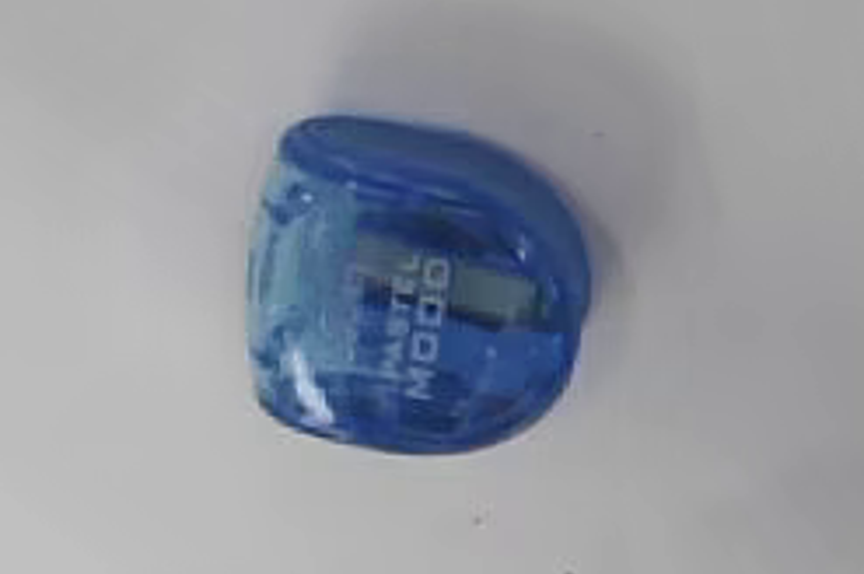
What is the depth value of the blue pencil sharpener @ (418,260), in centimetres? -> 19.8 centimetres
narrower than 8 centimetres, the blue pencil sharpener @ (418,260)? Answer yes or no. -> yes
